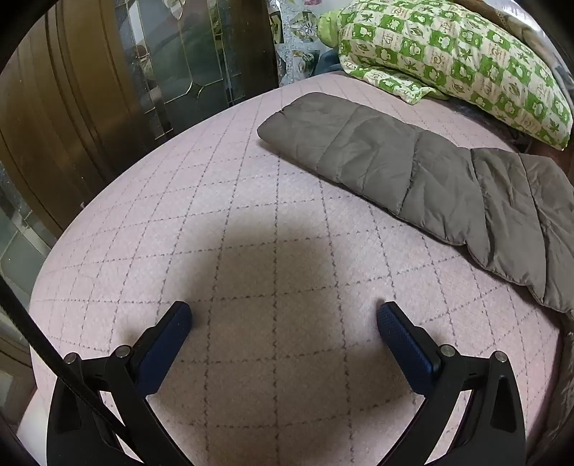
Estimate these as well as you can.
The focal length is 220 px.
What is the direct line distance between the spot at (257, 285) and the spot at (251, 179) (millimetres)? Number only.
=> 103
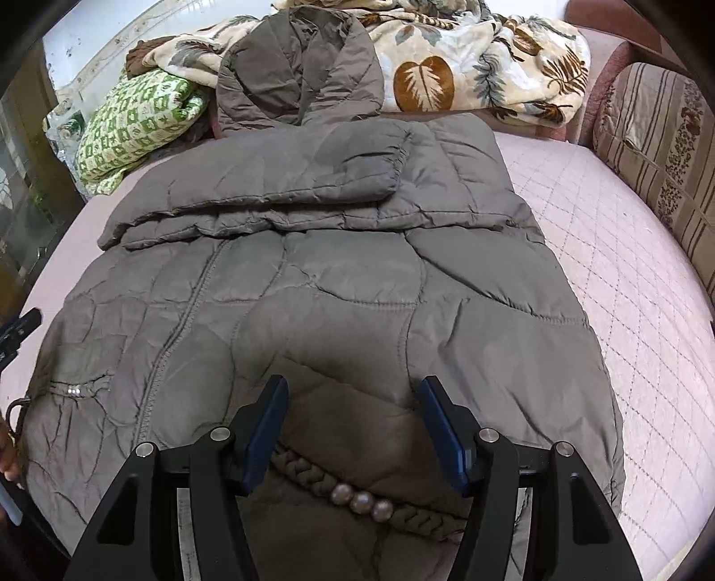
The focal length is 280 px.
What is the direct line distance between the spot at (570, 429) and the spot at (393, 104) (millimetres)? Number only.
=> 514
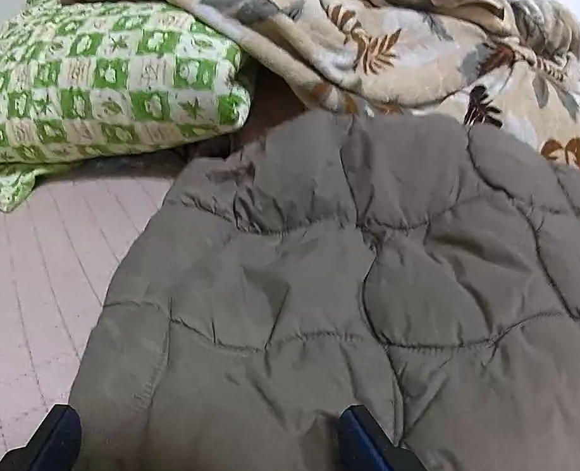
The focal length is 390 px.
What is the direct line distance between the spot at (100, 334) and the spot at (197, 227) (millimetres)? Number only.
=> 91
